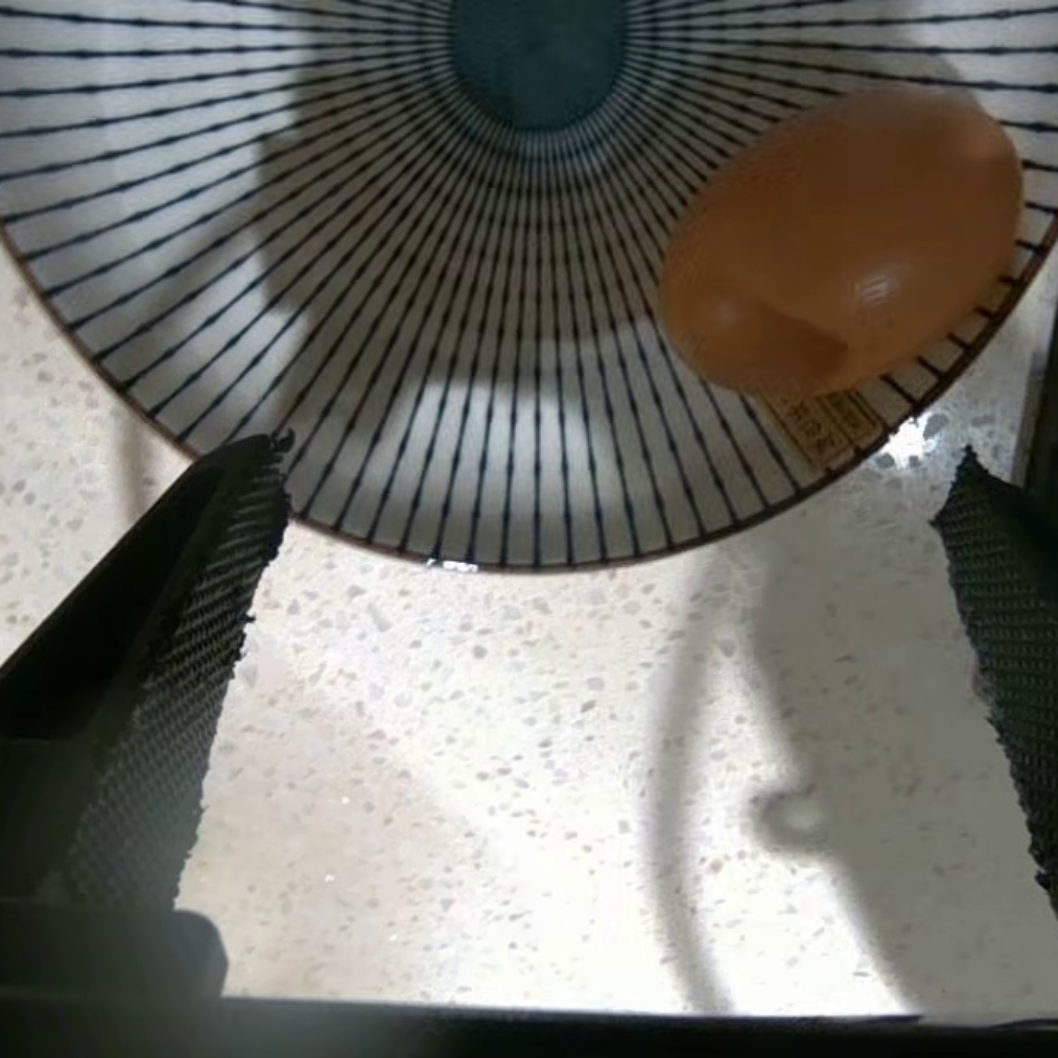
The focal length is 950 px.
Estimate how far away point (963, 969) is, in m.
0.264
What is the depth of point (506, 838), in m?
0.242
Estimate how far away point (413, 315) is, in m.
0.175
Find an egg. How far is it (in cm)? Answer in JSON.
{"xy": [842, 259], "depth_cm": 14.0}
